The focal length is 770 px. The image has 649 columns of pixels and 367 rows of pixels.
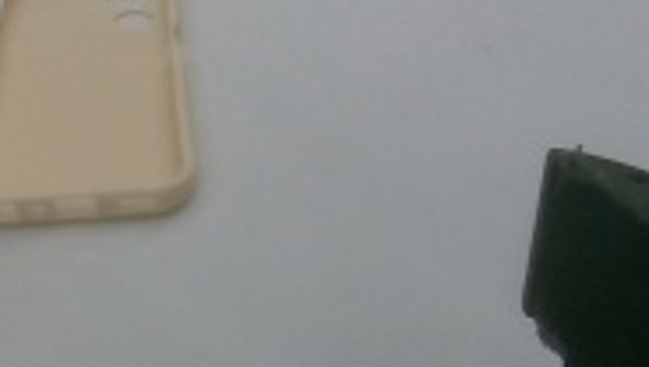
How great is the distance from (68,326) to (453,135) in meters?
0.154

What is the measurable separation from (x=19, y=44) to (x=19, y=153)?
0.076 metres

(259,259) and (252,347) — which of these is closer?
(252,347)

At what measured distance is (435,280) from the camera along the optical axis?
0.240 meters

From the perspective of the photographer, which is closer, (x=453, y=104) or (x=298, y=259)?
(x=298, y=259)

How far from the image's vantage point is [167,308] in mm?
222

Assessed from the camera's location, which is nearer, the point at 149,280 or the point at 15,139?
the point at 149,280

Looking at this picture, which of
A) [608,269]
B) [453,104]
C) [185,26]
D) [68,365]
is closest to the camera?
[608,269]

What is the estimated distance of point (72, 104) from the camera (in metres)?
0.288

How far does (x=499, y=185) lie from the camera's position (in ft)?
0.900

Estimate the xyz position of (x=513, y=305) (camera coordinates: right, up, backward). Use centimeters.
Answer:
(5.2, -3.4, -23.6)

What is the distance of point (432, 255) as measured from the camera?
24.7 cm

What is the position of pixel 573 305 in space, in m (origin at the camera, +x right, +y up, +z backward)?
(0.027, -0.014, -0.094)

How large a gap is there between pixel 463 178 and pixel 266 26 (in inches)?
4.67

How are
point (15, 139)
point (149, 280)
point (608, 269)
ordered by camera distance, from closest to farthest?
point (608, 269), point (149, 280), point (15, 139)

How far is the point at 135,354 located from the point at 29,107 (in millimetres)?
125

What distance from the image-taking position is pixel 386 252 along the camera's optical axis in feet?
0.810

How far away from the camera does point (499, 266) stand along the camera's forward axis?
246 millimetres

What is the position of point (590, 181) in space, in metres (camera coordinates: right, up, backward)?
(0.028, 0.000, -0.091)

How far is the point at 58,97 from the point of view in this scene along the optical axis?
0.951ft

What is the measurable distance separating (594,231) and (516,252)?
0.164m

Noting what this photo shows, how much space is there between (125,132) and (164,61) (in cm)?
5.0

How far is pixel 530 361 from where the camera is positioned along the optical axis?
22.2 cm
